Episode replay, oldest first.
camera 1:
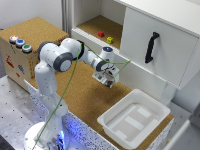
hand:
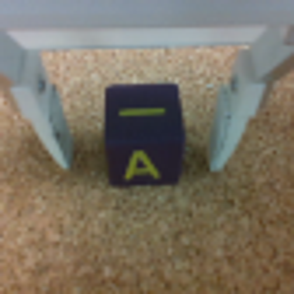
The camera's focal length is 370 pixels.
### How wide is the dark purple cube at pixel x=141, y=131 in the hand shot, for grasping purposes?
3.4 cm

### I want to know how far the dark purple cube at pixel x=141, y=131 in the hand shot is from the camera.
16.0 cm

